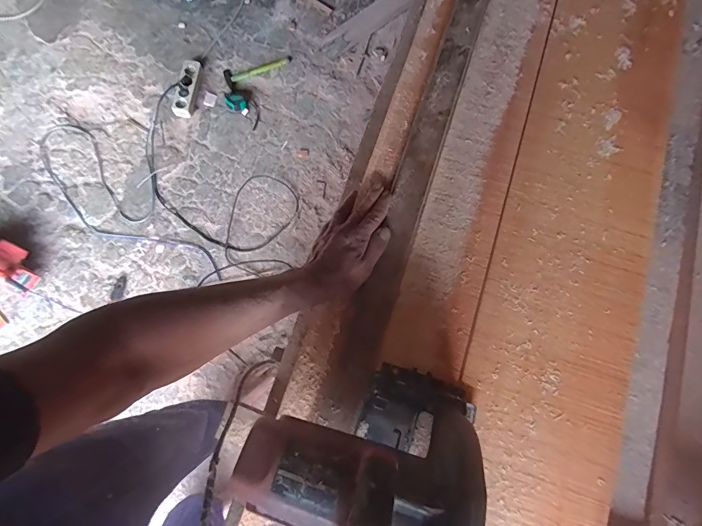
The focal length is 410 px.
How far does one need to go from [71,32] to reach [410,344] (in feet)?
5.707

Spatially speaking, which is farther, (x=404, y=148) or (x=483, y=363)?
(x=404, y=148)

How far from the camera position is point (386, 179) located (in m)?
0.568

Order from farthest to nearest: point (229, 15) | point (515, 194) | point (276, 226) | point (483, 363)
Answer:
point (229, 15) > point (276, 226) > point (515, 194) > point (483, 363)

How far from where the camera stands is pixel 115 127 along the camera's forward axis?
1425 millimetres

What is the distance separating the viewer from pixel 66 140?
4.613 ft

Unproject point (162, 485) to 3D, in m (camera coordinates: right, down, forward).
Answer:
(-0.310, 0.367, 0.675)

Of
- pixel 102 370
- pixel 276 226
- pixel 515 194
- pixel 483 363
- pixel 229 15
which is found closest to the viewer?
pixel 102 370

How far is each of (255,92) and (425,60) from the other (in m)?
1.012

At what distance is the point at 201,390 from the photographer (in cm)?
123.5

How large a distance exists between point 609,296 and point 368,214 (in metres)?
0.332

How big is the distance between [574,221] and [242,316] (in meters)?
0.453

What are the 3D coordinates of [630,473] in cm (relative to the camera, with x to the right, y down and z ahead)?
(37.1, 28.0, 53.3)

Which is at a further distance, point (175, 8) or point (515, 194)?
point (175, 8)

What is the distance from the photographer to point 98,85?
4.706 feet

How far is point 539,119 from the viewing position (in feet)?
1.947

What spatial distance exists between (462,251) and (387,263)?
0.107 m

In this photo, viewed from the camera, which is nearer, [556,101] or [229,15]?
[556,101]

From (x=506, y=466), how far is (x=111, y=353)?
43.5 centimetres

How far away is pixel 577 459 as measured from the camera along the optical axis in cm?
47.7

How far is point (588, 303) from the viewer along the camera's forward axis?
522 mm

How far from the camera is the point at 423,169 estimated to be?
1.831 ft

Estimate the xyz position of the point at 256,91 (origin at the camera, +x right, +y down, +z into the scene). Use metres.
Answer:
(-0.341, -0.620, 1.473)
